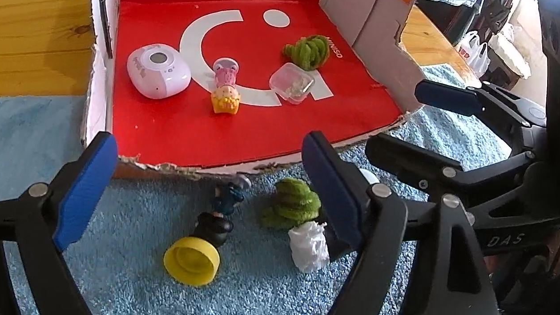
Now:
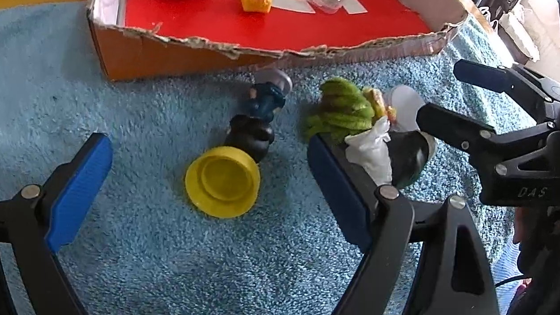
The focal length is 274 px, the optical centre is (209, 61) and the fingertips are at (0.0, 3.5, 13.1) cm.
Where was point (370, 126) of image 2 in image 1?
[314, 218]
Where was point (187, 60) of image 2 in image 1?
[161, 174]
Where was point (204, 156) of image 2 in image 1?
[176, 246]
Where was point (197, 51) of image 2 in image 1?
[168, 172]
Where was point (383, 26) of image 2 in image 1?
[347, 110]
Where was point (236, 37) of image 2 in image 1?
[205, 143]
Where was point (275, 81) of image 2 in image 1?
[235, 182]
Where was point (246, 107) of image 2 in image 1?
[211, 202]
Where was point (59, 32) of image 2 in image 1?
[57, 129]
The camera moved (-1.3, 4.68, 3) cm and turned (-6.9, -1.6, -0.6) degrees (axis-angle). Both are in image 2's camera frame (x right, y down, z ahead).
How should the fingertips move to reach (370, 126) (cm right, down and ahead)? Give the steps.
Same point in image 1: (314, 218)
Lens distortion: significant, but it mostly cancels in the depth
Corrected for the turn = (314, 218) rotated by (6.9, 1.6, 0.6) degrees = (315, 179)
Shift in x = 315 - 370 = -55 px
Pixels from centre = 315 - 209 = 106 px
Depth = (focal length * move right - pixels from centre * move ahead) / shift = (274 * (-1.3) - 106 * 3) / (-55) = (-356.2 - 318) / (-55) = -674.2 / (-55) = 12.3 cm
Right of the camera: about 8.5 cm
Down from the camera: about 3.4 cm
From the fingertips = (right, down, depth) - fingertips = (8.5, 3.4, 12.3) - (0.0, 3.5, 13.1) = (8.5, -0.1, -0.8) cm
Between the fingers? no
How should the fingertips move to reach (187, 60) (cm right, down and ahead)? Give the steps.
Same point in image 1: (161, 174)
Lens distortion: too large to triangulate
Depth: about 12.2 cm
Right of the camera = (x - centre x) * depth / focal length = (187 - 209) * 12.2 / 274 = -1.0 cm
Down from the camera = (y - centre y) * depth / focal length = (60 - 61) * 12.2 / 274 = 0.0 cm
From the fingertips = (right, down, depth) - fingertips = (-1.0, 0.0, 12.2) - (0.0, 3.5, 13.1) = (-1.0, -3.5, -0.9) cm
Between the fingers? no
